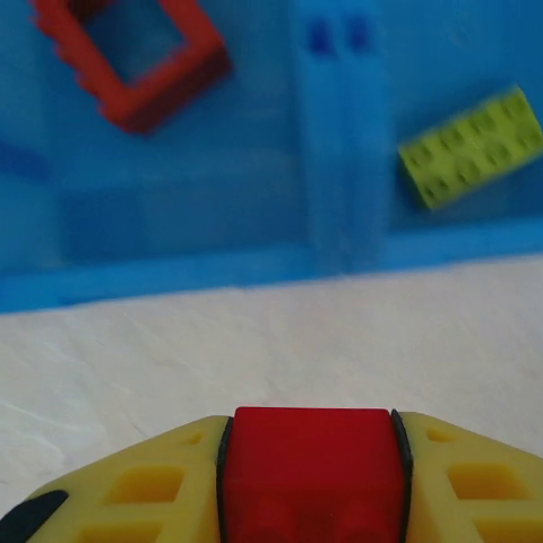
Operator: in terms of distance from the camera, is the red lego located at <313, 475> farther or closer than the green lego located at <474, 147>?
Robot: closer
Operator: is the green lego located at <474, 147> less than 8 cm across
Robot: yes
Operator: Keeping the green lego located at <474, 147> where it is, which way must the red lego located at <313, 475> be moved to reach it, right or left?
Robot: right
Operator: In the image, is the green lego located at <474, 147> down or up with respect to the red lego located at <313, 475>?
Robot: up
